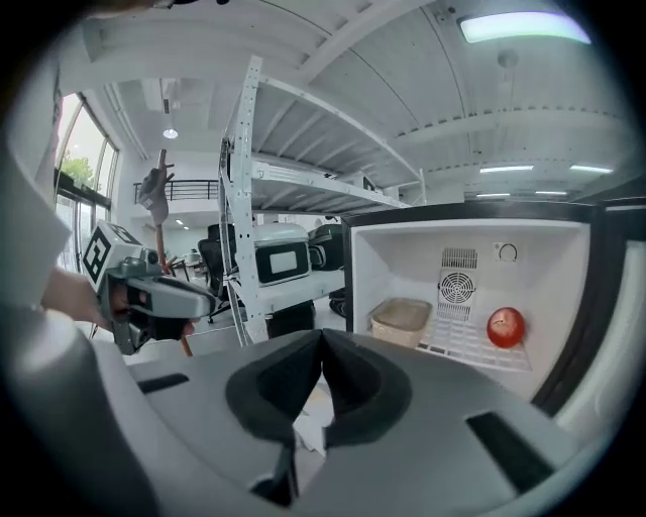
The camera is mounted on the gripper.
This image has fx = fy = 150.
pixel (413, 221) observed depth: 20.5 cm
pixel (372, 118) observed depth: 168.5 cm
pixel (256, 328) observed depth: 43.4 cm
